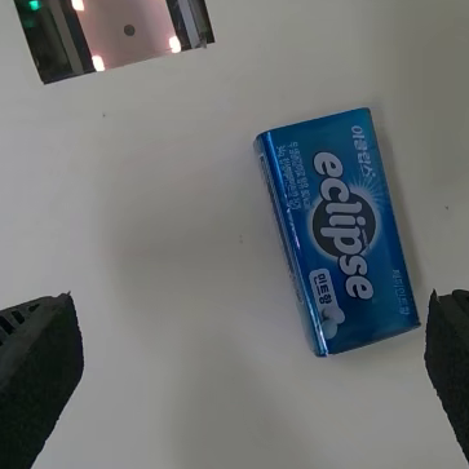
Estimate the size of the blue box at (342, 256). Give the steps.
Real size ≈ 7.6 cm
Edge pixels: (310, 120), (364, 344)
Size in pixels = sqrt((364 - 310)^2 + (344 - 120)^2) = 230 px
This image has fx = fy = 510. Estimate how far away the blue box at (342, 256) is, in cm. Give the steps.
Distance = focal length * real size / size in pixels = 510 * 7.6 / 230 = 16.9 cm
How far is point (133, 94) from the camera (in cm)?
17.0
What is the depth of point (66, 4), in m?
0.16
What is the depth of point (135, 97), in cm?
17.1
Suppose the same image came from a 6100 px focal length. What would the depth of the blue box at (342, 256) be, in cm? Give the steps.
Distance = focal length * real size / size in pixels = 6100 * 7.6 / 230 = 201.6 cm
